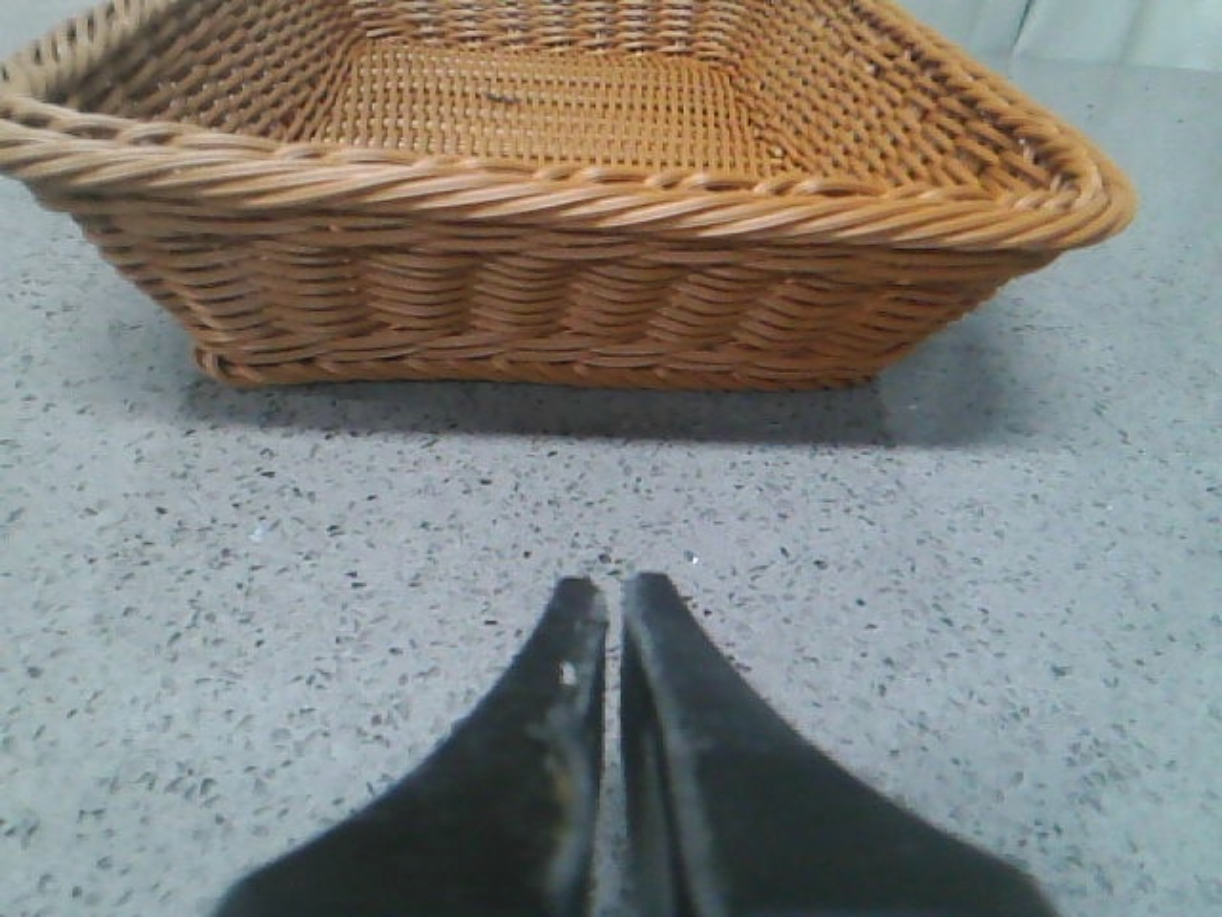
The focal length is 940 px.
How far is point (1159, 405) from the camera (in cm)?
25.9
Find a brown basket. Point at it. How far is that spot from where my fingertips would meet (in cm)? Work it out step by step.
Where the fingertips would meet: pixel (608, 688), depth ≈ 11.6 cm
Brown basket: pixel (583, 191), depth ≈ 17.2 cm
Ahead = object depth - fingertip depth = 17.2 - 11.6 = 5.6 cm
Right of the fingertips ≈ -0.5 cm
Down from the fingertips ≈ -7.5 cm
Straight-line distance = √(ahead² + right² + down²) = √(5.6² + (-0.5)² + (-7.5)²) = 9.4 cm
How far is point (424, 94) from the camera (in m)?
0.38
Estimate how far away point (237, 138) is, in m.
0.17
